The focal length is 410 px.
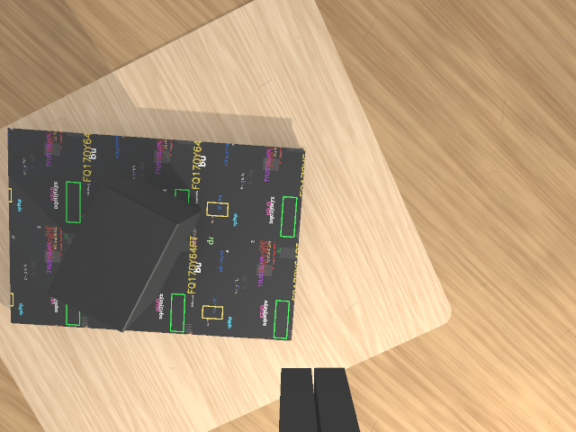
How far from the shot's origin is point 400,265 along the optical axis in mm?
317

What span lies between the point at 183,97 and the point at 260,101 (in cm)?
5.7

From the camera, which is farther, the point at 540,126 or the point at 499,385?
the point at 499,385

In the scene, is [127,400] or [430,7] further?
[127,400]

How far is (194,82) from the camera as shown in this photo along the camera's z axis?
11.77 inches

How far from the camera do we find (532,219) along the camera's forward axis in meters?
0.31

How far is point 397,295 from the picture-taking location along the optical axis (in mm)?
320

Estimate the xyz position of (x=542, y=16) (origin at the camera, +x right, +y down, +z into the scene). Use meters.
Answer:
(0.184, -0.144, 0.296)

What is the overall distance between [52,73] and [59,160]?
0.214ft

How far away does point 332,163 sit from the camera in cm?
30.7

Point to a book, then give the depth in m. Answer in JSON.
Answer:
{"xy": [217, 256], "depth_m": 0.303}

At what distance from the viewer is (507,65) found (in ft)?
0.98

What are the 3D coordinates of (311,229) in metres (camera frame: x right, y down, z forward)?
(0.018, 0.011, 0.313)

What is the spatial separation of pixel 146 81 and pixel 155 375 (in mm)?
228

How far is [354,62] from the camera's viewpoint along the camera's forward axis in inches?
11.76

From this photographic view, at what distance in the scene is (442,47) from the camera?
29.8cm

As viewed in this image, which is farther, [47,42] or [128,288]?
[47,42]

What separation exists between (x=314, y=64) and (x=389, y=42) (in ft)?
0.19
